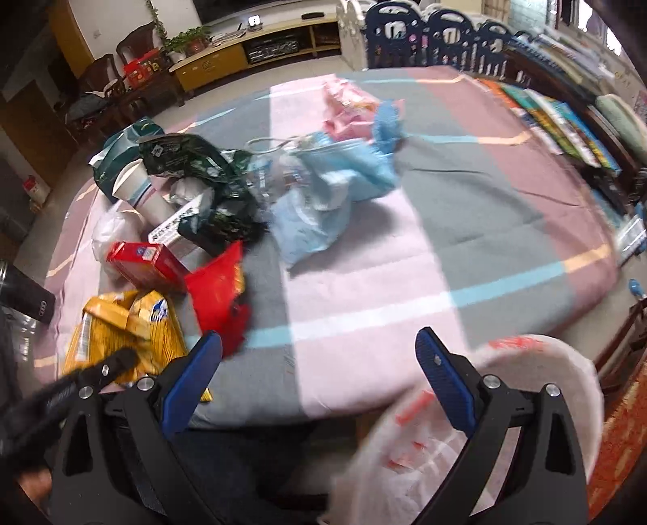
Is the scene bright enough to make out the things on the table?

Yes, the table is brightly lit and the things on it are easy to make out.

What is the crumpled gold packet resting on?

The crumpled gold packet is resting on the cloth-covered table.

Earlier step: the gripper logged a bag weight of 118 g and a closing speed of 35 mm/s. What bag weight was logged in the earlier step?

The logged bag weight was 118 g.

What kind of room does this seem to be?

A lived-in living or dining room

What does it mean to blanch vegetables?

Boil them briefly, then cool them in iced water

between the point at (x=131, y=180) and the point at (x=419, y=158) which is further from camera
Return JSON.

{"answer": "point at (x=419, y=158)"}

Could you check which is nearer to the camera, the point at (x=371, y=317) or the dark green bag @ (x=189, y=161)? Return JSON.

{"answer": "point at (x=371, y=317)"}

